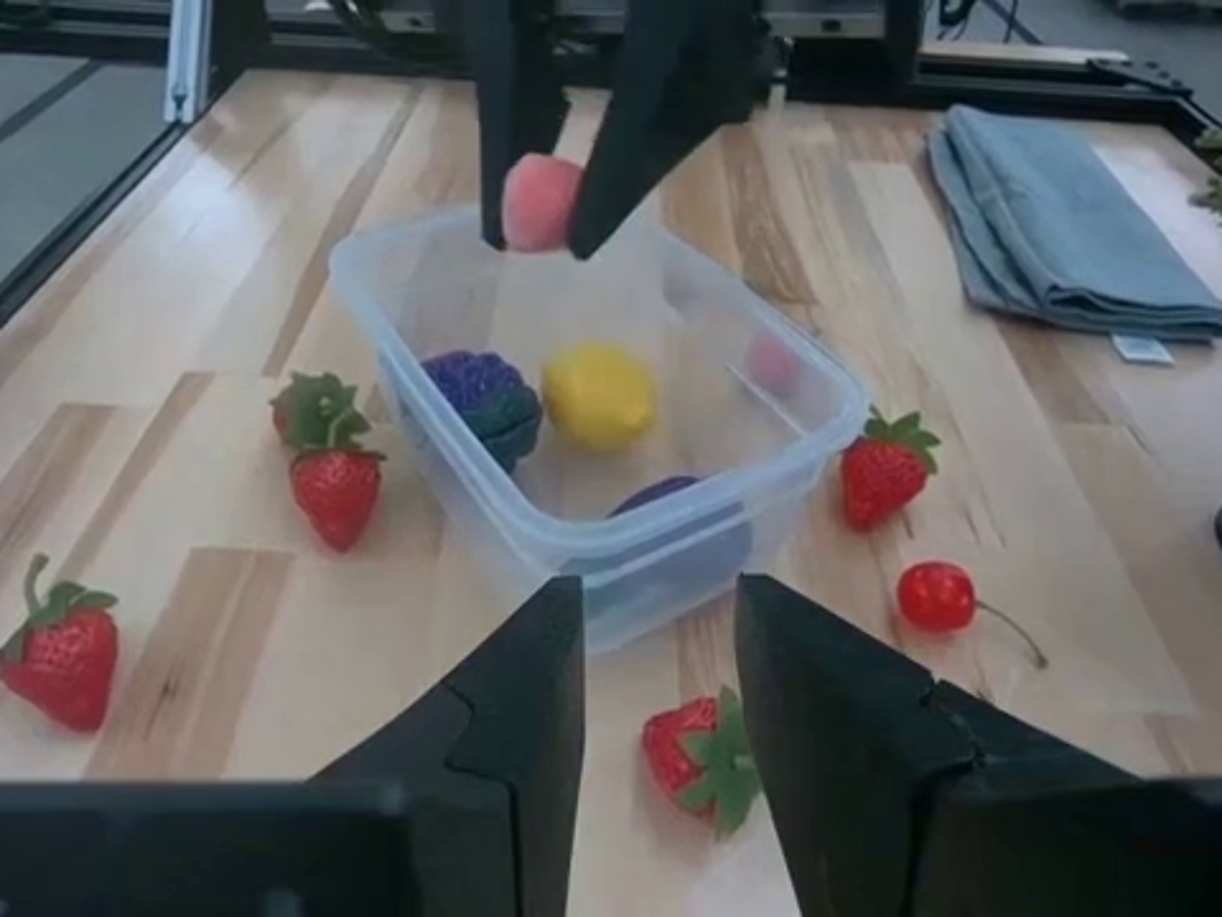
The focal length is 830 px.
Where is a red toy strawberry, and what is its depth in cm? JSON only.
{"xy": [696, 742], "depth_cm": 22.4}
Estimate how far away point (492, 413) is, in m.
0.294
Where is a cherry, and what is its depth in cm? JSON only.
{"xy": [940, 602], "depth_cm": 27.9}
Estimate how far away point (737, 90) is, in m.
0.248
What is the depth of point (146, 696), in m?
0.256
